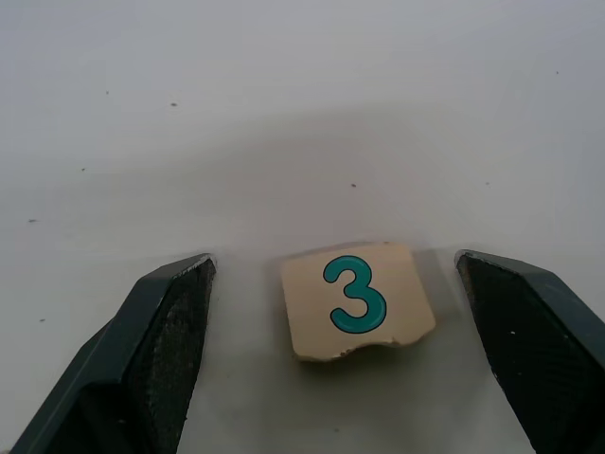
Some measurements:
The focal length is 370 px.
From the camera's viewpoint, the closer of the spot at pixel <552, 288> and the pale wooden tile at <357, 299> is the spot at pixel <552, 288>.
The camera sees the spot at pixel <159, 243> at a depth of 0.111 meters.
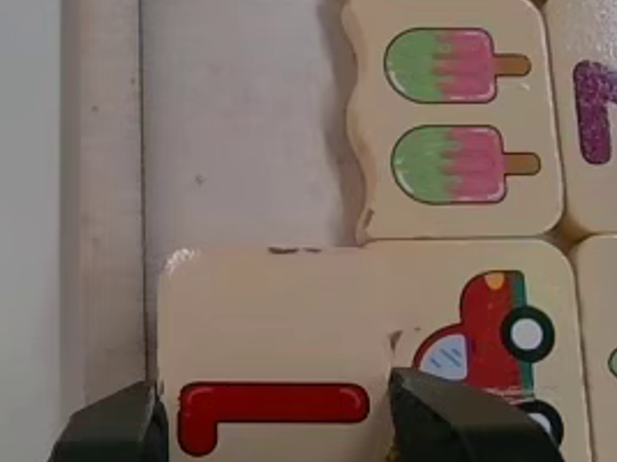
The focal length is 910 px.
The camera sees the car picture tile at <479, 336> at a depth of 0.120 meters.
